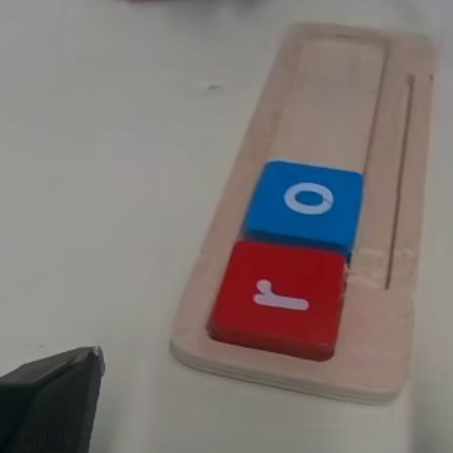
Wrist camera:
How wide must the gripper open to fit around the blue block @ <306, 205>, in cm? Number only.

3.2

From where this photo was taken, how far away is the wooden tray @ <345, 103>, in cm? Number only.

21.0

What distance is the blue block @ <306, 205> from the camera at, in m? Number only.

0.169

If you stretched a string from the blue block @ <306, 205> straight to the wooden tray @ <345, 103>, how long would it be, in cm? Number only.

6.4

